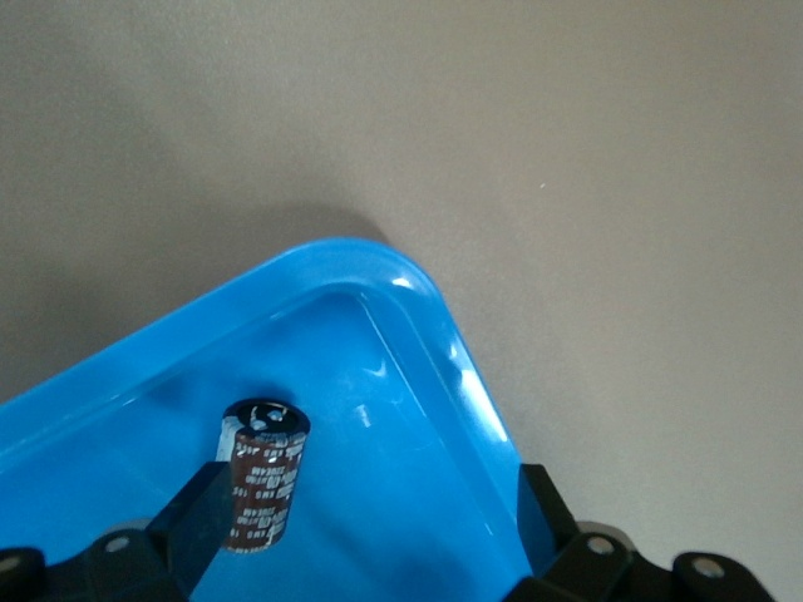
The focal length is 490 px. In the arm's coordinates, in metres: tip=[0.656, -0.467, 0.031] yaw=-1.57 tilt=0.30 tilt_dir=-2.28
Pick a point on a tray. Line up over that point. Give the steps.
Tray: pixel (339, 326)
Spot straight below the gripper: (360, 437)
Error right in the image ≈ -0.006 m
Error up in the image ≈ 0.048 m
Image right, in the arm's axes = (cos(yaw), sin(yaw)) = (cos(-1.57), sin(-1.57)) = (0.001, -1.000)
Image up, in the arm's axes = (-sin(yaw), cos(yaw)) = (1.000, 0.001)
Move = error right * image right + error up * image up = -0.006 * (0.001, -1.000) + 0.048 * (1.000, 0.001) = (0.048, 0.006) m
Goal = tip + move = (0.656, -0.467) + (0.048, 0.006) = (0.704, -0.461) m
Distance to move = sqrt(0.048^2 + 0.006^2) = 0.048 m
Lined up before moving (within 0.02 m)? 0.048 >= 0.02, so no
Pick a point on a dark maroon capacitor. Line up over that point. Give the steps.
Dark maroon capacitor: pixel (264, 435)
Spot straight below the gripper: (360, 437)
Error right in the image ≈ -0.035 m
Error up in the image ≈ 0.021 m
Image right, in the arm's axes = (cos(yaw), sin(yaw)) = (cos(-1.57), sin(-1.57)) = (0.001, -1.000)
Image up, in the arm's axes = (-sin(yaw), cos(yaw)) = (1.000, 0.001)
Move = error right * image right + error up * image up = -0.035 * (0.001, -1.000) + 0.021 * (1.000, 0.001) = (0.021, 0.035) m
Goal = tip + move = (0.656, -0.467) + (0.021, 0.035) = (0.677, -0.432) m
Distance to move = sqrt(0.021^2 + 0.035^2) = 0.041 m
Lined up before moving (within 0.02 m)? 0.041 >= 0.02, so no
